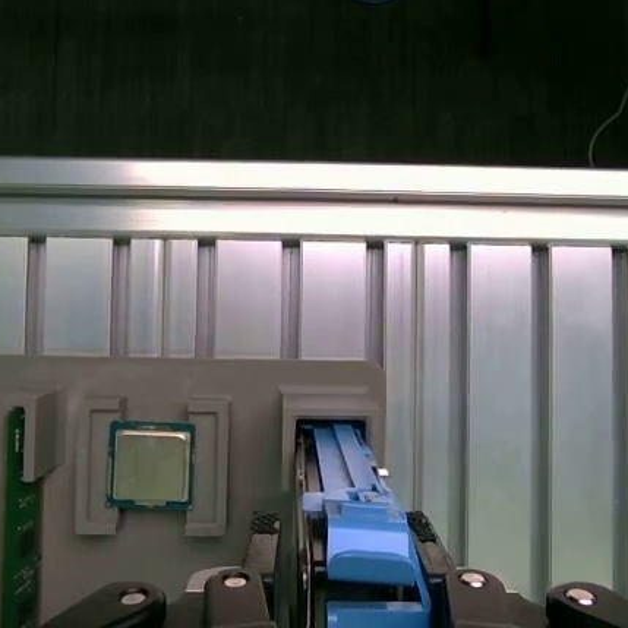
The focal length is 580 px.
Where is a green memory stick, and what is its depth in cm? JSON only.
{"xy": [15, 540], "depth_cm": 23.9}
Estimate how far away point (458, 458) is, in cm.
27.3
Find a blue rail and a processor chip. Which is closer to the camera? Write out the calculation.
Blue rail: pixel (350, 513), depth ≈ 13.8 cm
Processor chip: pixel (151, 463), depth ≈ 24.8 cm
Depths: 13.8 < 24.8
Closer: blue rail
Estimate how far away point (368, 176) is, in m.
0.28
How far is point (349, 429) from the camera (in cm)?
22.4
